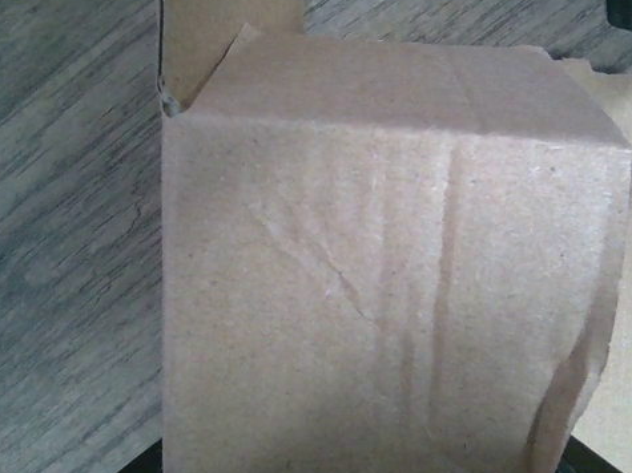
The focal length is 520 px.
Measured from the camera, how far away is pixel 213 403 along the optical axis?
65 millimetres

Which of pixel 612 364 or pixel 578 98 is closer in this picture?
pixel 578 98

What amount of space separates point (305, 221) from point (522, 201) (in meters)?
0.03

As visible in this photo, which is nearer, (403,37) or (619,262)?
(619,262)

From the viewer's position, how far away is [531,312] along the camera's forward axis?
0.210ft

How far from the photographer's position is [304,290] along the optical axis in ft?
0.21

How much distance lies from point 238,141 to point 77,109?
150 mm

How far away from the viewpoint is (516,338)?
65mm

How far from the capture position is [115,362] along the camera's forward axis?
188 millimetres

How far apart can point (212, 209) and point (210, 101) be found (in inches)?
0.52

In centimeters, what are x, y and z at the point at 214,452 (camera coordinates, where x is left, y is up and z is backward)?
(1.3, -2.7, -6.6)

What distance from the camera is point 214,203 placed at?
0.06 metres

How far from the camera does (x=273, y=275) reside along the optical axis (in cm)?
6.4

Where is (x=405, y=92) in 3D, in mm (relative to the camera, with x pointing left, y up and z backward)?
(-12, 19, -70)

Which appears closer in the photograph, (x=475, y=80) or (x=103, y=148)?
(x=475, y=80)

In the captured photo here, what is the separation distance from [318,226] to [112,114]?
0.15m

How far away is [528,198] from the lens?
62 mm

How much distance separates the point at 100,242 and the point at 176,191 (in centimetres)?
13.8

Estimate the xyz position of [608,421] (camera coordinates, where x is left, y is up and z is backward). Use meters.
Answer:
(-0.105, -0.067, -0.176)

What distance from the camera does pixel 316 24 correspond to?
0.599 ft
